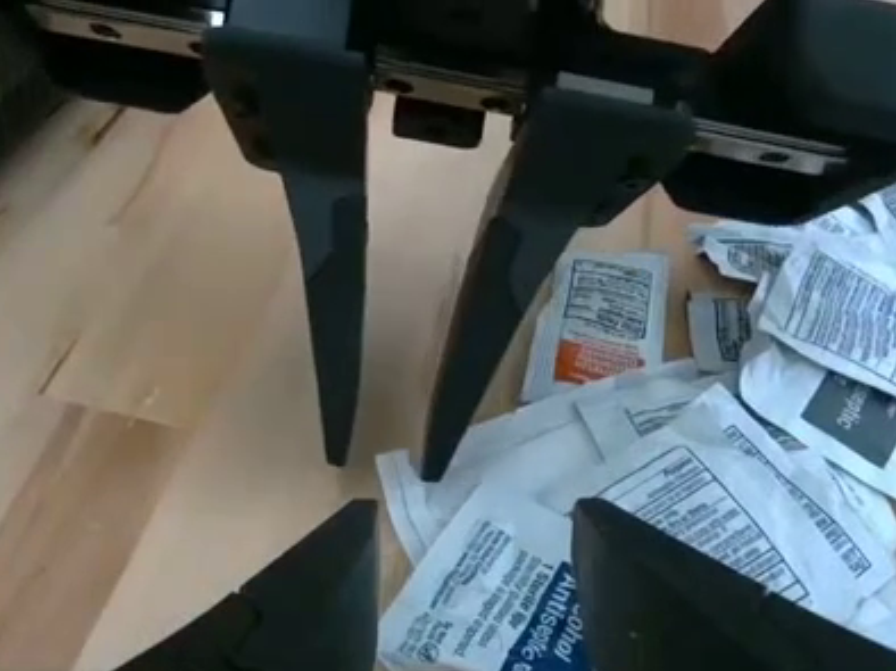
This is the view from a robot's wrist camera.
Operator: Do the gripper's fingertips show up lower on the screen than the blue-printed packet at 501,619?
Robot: No.
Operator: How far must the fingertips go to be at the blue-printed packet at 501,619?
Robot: About 1.2 inches.
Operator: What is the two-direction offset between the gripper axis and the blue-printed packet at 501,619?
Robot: Right 0.2 inches, down 1.0 inches.
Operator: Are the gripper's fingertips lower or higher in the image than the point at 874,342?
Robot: Lower.
